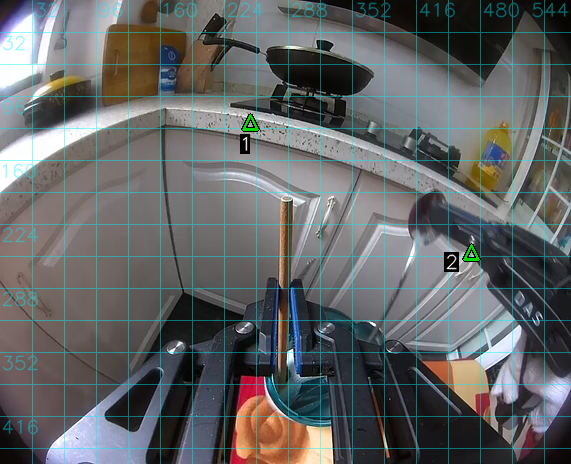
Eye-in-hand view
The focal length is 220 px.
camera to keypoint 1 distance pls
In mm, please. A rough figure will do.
roughly 363 mm
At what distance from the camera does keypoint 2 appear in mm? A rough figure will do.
roughly 433 mm
